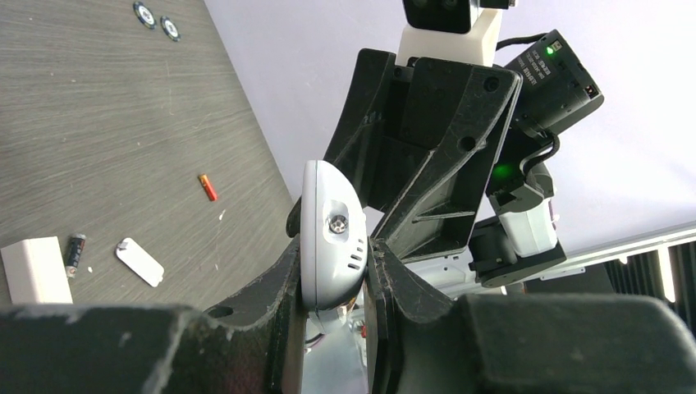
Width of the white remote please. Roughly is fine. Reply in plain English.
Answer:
I'd estimate 2 cm.
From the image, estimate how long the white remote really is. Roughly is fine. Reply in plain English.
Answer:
I'd put the white remote at 4 cm.
